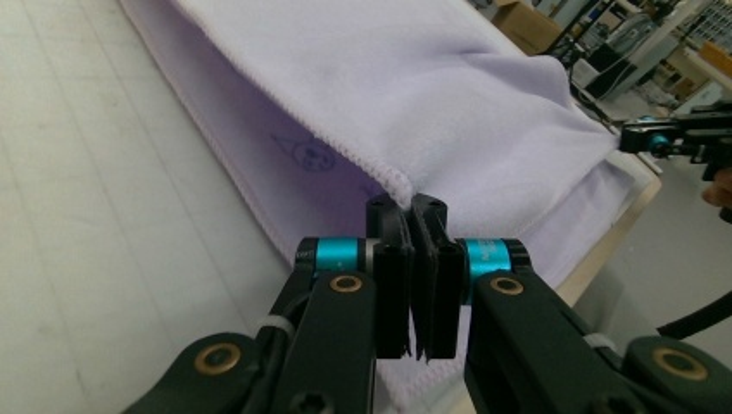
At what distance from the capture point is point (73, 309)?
0.096 metres

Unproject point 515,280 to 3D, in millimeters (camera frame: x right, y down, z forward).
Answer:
(28, 14, 71)

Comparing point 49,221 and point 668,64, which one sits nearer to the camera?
point 49,221

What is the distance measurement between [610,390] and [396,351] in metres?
0.042

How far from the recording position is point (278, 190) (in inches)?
5.48

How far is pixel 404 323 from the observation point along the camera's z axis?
0.081 m

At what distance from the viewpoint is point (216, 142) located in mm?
144

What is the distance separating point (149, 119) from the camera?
0.473 ft

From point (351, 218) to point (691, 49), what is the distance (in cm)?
399.2

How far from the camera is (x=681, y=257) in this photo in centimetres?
201.0

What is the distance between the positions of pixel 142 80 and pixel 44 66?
0.031 meters

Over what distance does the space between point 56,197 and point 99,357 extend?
0.169ft

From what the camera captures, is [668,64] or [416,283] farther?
[668,64]

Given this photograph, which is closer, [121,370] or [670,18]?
[121,370]

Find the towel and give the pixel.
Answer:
(415, 95)

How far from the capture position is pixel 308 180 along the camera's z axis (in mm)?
148

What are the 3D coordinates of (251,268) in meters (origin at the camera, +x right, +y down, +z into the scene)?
(-0.039, 0.021, 0.126)

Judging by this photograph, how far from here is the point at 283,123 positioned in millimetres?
163
